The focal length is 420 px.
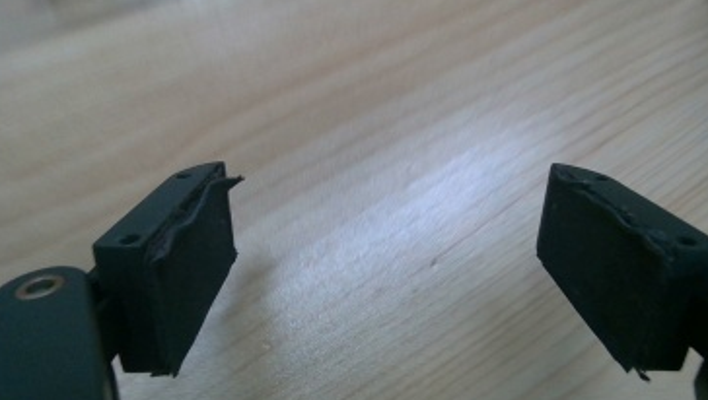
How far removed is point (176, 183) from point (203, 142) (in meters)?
0.050

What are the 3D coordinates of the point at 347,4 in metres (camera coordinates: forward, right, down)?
(0.168, -0.003, -0.078)

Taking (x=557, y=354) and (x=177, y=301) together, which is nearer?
(x=177, y=301)

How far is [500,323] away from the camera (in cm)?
11.2

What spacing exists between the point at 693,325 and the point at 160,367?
0.296 ft

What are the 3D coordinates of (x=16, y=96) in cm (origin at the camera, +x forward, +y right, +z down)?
(14.3, -11.5, -3.5)

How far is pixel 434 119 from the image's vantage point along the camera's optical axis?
0.143 m

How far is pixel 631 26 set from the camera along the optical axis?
0.167m

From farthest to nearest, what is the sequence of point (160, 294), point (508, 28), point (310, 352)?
point (508, 28) → point (310, 352) → point (160, 294)

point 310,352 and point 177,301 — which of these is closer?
point 177,301

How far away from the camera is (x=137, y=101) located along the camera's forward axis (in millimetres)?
143

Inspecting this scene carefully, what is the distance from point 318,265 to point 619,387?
0.274ft

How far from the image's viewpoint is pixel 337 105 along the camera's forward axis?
0.145 metres

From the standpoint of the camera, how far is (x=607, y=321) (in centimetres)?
8.0

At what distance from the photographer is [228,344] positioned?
109 mm

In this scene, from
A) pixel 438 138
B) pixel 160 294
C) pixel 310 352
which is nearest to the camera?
pixel 160 294

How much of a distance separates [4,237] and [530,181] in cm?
15.6

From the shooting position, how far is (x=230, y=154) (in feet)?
0.442

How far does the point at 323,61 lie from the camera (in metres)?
0.154

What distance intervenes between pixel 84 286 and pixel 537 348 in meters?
0.103

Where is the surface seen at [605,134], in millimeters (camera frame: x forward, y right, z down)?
(142, 86, -22)

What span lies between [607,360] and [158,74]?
6.50 inches

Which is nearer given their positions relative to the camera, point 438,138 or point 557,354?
point 557,354
